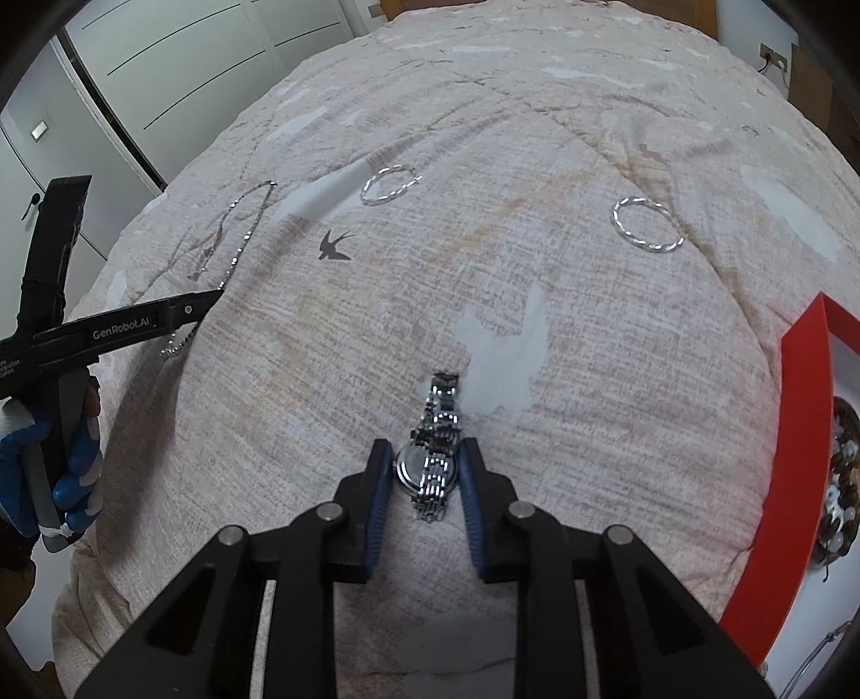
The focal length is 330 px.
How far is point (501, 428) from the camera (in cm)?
10.6
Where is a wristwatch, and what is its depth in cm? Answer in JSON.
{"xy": [425, 464], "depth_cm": 10.4}
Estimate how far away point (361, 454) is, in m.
0.114
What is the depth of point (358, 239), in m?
0.163
